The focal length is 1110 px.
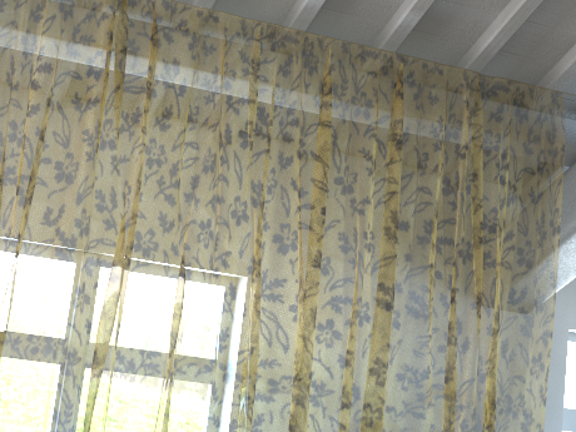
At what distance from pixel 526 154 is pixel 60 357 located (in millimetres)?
4628

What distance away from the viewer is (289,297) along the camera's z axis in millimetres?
9997

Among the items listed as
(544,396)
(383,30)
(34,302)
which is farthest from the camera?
(34,302)

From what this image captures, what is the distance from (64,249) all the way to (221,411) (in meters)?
1.97

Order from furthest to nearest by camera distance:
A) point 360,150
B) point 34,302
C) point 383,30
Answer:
point 360,150 > point 34,302 > point 383,30

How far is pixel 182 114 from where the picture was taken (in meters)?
10.2

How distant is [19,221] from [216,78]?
85.1 inches

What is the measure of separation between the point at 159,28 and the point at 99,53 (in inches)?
23.9

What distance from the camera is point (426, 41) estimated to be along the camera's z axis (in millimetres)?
4900

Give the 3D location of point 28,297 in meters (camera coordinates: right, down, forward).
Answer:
(-2.30, 0.72, 9.77)

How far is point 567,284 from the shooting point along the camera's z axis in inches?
238

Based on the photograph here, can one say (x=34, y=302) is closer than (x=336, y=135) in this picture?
Yes

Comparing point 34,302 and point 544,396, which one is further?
point 34,302

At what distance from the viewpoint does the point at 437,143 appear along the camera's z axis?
34.2 ft

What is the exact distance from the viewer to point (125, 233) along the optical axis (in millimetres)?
9839

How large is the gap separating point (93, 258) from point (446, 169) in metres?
3.44

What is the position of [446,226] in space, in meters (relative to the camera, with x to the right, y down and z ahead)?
(1.46, 0.09, 10.50)

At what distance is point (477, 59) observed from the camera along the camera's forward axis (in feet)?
16.2

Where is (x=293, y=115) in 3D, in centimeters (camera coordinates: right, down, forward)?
(5, -94, 1037)

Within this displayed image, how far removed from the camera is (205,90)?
10.3m

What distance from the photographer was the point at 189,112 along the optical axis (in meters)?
10.2

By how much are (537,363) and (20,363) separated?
4493 millimetres
